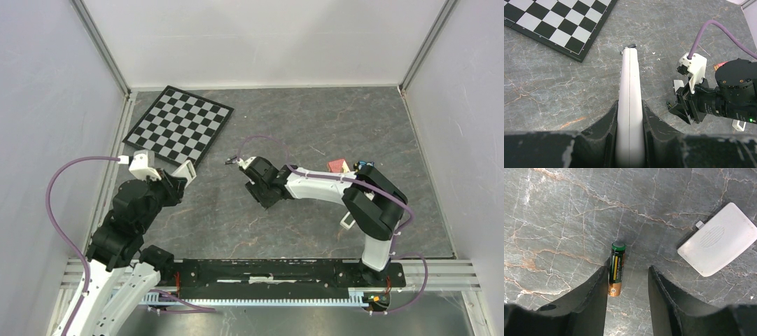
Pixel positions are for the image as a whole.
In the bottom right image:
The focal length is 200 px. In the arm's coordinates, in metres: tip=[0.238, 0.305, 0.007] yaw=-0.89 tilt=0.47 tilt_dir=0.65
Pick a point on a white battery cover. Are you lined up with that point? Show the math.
White battery cover: at (717, 239)
Spot straight below the gripper: (627, 267)
Gap right in the image ≈ 0.062 m
Gap up in the image ≈ 0.026 m
Image right, in the arm's axes = (cos(yaw), sin(yaw)) = (cos(-0.89), sin(-0.89)) = (0.629, -0.777)
Image up, in the arm's axes = (-sin(yaw), cos(yaw)) = (0.777, 0.629)
Move = gap right × image right + gap up × image up = 0.062 × (0.629, -0.777) + 0.026 × (0.777, 0.629) = (0.059, -0.032) m
New position = tip + move = (0.238, 0.305) + (0.059, -0.032) = (0.297, 0.273) m
Distance to move = √(0.059² + (-0.032)²) = 0.067 m
Lined up (within 0.02 m)? 0.067 ≥ 0.02, so no
